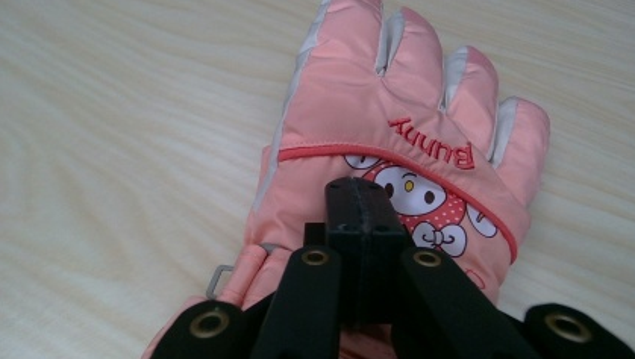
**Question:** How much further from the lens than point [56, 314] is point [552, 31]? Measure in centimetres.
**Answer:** 6.4 centimetres

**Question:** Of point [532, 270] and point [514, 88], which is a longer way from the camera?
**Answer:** point [514, 88]

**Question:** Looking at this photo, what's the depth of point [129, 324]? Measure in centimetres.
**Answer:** 12.7 centimetres

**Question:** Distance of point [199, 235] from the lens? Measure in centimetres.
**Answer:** 14.3 centimetres

